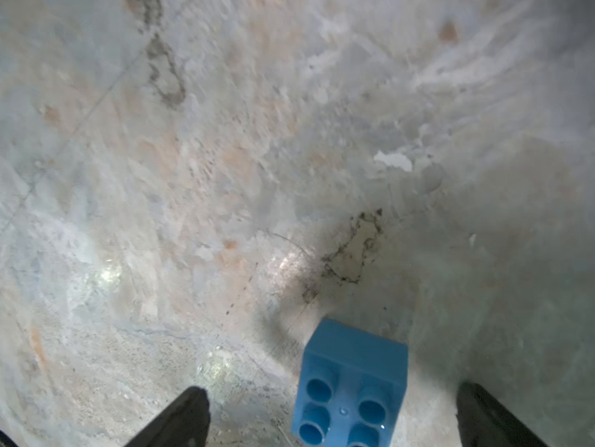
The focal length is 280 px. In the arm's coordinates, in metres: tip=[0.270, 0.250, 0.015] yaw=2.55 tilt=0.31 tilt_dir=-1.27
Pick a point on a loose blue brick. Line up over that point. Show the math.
Loose blue brick: pixel (357, 352)
Spot straight below the gripper: (329, 400)
Gap right in the picture ≈ 0.009 m
Gap up in the picture ≈ 0.018 m
Picture right, in the arm's axes = (cos(yaw), sin(yaw)) = (cos(2.55), sin(2.55)) = (-0.830, 0.558)
Picture up, in the arm's axes = (-sin(yaw), cos(yaw)) = (-0.558, -0.830)
Move = gap right * picture right + gap up * picture up = 0.009 * (-0.830, 0.558) + 0.018 * (-0.558, -0.830) = (-0.018, -0.010) m
New position = tip + move = (0.270, 0.250) + (-0.018, -0.010) = (0.252, 0.240) m
Length of the move = sqrt((-0.018)^2 + (-0.010)^2) = 0.021 m
Lined up before the move (within 0.02 m)? 0.021 >= 0.02, so no
